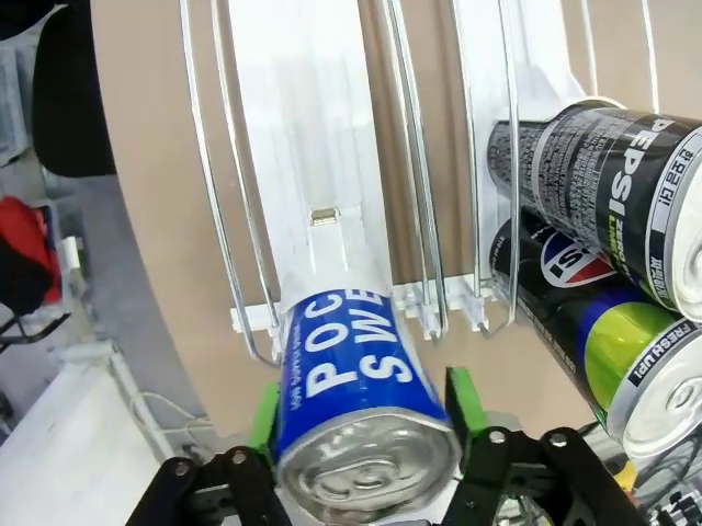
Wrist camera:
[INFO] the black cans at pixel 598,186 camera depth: 4.0 inches.
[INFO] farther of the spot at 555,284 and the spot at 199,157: The spot at 199,157.
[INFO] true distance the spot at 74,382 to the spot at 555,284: 63.8 inches.
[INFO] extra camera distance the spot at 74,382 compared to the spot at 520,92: 40.3 inches.
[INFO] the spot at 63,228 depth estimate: 43.0 inches.
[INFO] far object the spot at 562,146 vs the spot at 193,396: The spot at 193,396.
